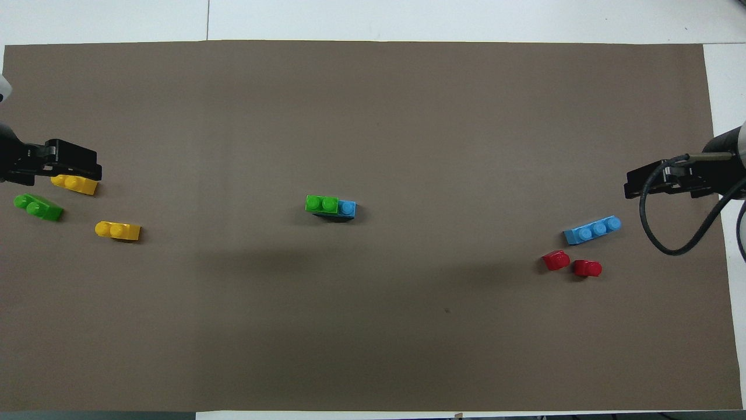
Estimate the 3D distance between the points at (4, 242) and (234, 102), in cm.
56.8
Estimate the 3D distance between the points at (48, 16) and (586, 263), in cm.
131.0
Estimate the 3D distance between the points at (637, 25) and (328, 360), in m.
1.014
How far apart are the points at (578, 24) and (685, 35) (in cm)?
24.2
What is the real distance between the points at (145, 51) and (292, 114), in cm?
36.8
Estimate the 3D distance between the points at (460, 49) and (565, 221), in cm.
44.1
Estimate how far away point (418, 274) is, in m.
0.844
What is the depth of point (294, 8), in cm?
91.5
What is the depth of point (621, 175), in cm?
87.0
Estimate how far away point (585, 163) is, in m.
0.875
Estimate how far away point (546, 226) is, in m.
0.849
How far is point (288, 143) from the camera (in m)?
0.879
